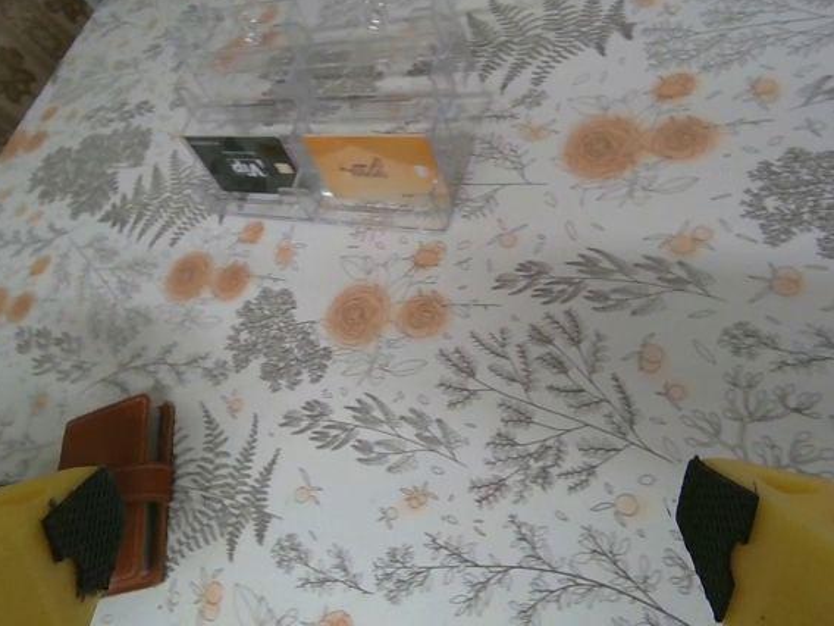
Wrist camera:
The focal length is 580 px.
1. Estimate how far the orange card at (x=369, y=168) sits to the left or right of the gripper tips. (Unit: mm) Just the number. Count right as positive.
-15
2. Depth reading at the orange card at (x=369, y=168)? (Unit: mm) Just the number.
352
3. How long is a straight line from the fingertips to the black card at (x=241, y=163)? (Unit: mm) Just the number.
344
